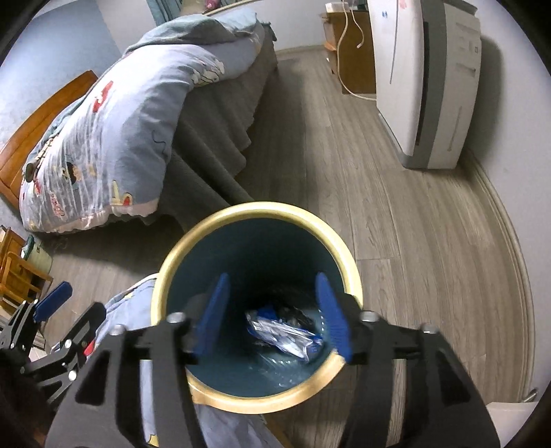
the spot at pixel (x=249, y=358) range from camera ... 34 cm
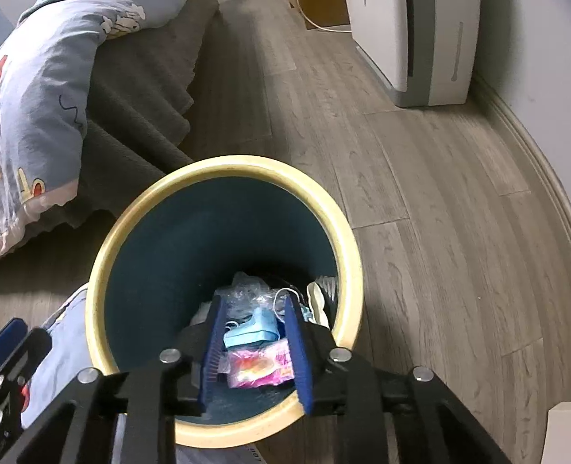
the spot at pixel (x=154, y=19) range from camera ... 39 cm
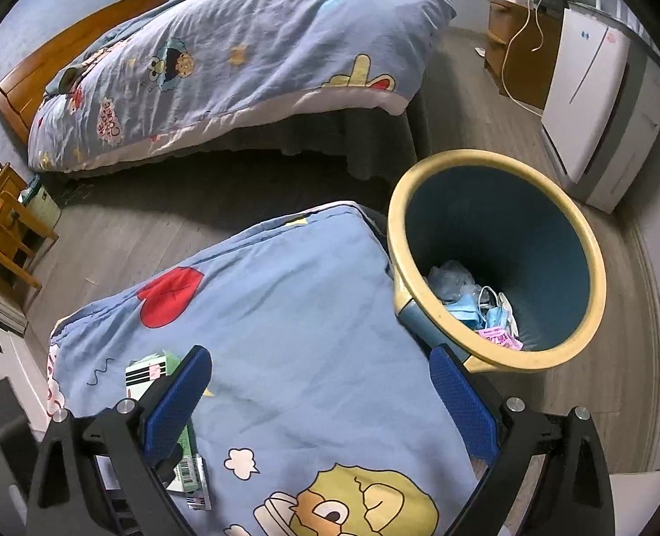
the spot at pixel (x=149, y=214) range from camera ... 70 cm
